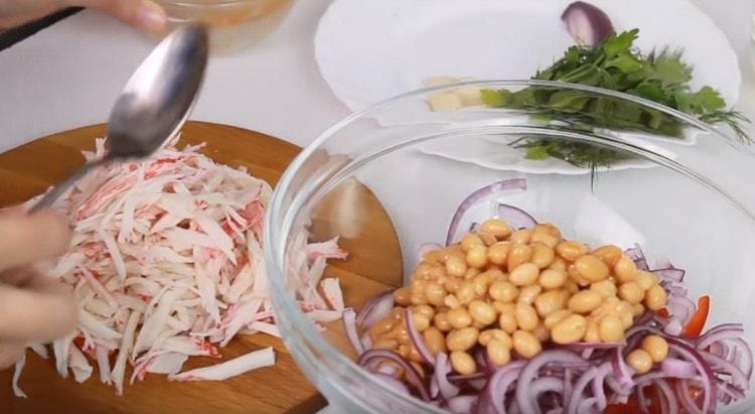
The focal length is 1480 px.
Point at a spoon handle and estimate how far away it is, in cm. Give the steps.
Pixel: (66, 184)
Edge pixels: (29, 212), (107, 158)
Size in pixels = sqrt((107 - 29)^2 + (212 - 158)^2) = 95 px
Actual size ≈ 4.8 cm
Distance from the camera = focal length * actual size / size in pixels = 1480 * 4.8 / 95 = 74.8 cm
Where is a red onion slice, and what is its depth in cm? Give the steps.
Pixel: (477, 198)
Edge pixels: (446, 234), (522, 178)
Size in pixels = sqrt((522 - 446)^2 + (234 - 178)^2) = 94 px
Actual size ≈ 5.2 cm
Distance from the camera = focal length * actual size / size in pixels = 1480 * 5.2 / 94 = 81.9 cm
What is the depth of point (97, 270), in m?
0.780
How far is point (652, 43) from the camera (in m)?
0.982
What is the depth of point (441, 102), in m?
0.816
